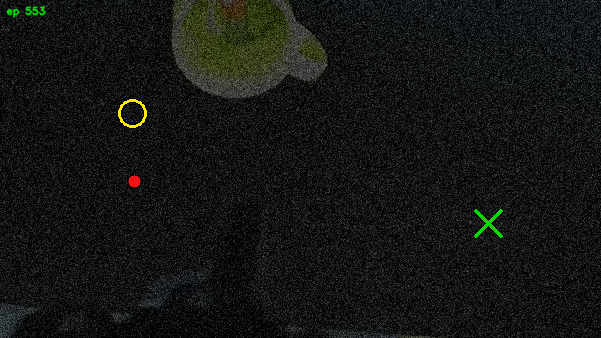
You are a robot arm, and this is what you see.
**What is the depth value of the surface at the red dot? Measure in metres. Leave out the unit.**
0.665

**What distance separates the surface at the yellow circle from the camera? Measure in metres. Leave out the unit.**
0.622

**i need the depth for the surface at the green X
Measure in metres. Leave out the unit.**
0.750

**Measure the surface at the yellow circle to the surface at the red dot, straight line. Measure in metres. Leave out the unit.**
0.074

